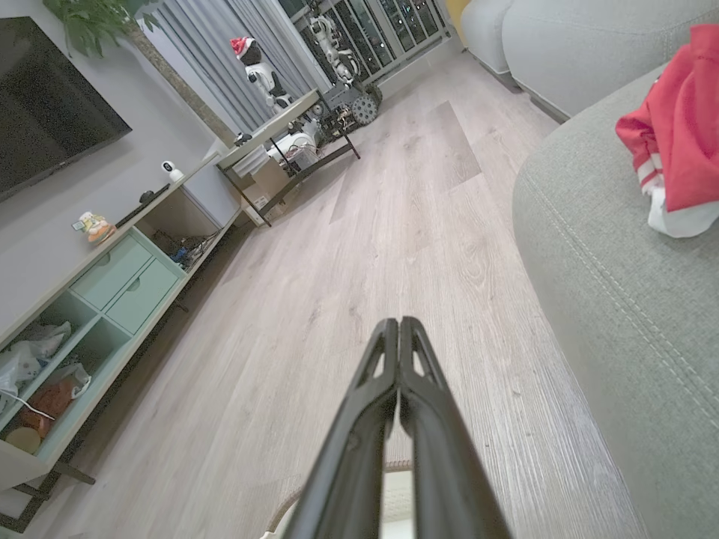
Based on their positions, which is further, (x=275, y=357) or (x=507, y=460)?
(x=275, y=357)

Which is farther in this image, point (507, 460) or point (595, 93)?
point (595, 93)

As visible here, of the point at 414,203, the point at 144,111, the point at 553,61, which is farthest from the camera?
the point at 144,111

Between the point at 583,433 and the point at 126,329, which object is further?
the point at 126,329

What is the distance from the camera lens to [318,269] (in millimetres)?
1458

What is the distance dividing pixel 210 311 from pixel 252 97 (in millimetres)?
2478

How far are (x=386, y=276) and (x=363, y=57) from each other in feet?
10.67

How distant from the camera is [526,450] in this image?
52.1cm

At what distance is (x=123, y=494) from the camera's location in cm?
112.5

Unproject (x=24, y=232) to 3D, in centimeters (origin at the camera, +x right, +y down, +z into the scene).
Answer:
(-146.3, -16.3, 174.4)

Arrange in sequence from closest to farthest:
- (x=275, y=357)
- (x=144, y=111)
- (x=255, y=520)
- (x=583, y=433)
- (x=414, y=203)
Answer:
(x=583, y=433)
(x=255, y=520)
(x=275, y=357)
(x=414, y=203)
(x=144, y=111)

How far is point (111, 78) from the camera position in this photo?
2587 mm

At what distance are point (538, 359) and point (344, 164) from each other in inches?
83.54

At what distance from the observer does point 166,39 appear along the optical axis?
3.32m

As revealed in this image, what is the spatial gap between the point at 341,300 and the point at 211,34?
3.30m

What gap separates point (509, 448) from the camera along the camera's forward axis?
538 millimetres

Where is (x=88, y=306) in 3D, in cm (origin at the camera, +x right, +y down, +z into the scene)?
(-101.4, 14.0, 149.5)

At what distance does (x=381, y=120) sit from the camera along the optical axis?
291.2cm

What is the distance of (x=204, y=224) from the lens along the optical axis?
228.1 centimetres

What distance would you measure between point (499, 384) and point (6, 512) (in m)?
1.74

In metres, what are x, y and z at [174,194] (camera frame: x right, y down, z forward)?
(-1.025, -0.418, 2.183)

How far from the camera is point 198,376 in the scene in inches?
54.77

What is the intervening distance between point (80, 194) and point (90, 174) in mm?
166
